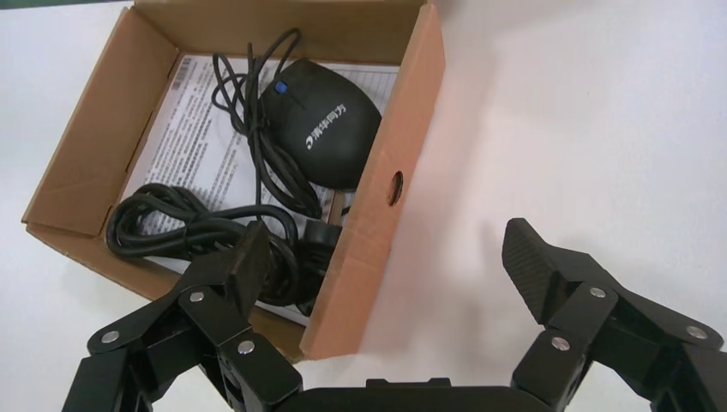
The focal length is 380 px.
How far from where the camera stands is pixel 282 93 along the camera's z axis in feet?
0.672

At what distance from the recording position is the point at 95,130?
0.848 feet

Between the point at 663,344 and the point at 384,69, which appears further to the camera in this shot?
the point at 384,69

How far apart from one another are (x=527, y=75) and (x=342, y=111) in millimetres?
97

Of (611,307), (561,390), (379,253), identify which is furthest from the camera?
(379,253)

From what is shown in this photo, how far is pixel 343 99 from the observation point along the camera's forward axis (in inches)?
7.36

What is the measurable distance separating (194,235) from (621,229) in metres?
0.220

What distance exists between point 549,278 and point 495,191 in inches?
3.15

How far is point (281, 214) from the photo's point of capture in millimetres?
198

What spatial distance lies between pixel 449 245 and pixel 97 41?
1.250 feet

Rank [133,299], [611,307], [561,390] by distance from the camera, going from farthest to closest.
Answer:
[133,299] → [611,307] → [561,390]

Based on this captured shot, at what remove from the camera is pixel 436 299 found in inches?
7.36

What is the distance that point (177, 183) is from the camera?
0.871 ft

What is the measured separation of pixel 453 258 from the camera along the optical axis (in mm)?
188

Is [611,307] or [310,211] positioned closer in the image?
[611,307]

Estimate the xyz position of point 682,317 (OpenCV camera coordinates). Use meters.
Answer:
(0.078, 0.026, 0.091)

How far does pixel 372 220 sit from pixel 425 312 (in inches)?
2.34

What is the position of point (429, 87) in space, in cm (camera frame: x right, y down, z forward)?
(3.2, -6.2, 18.8)

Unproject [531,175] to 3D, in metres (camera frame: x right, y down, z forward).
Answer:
(0.081, -0.017, 0.182)

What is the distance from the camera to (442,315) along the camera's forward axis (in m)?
0.184

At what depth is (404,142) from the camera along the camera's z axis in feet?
0.573

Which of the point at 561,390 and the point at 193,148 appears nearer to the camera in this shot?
the point at 561,390

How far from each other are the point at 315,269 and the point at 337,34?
0.131m
